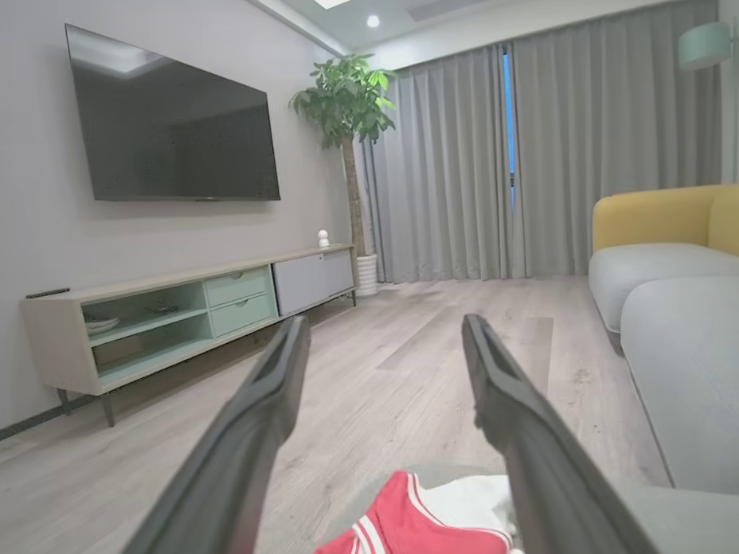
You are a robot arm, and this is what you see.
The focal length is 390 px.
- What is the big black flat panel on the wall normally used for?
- Watching shows and films
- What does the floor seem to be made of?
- The floor seems to be made of pale wood or wood-look planks.
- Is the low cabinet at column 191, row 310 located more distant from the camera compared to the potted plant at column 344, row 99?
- No
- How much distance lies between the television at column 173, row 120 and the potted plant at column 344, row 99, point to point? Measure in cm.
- Around 139 centimeters
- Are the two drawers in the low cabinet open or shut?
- Shut
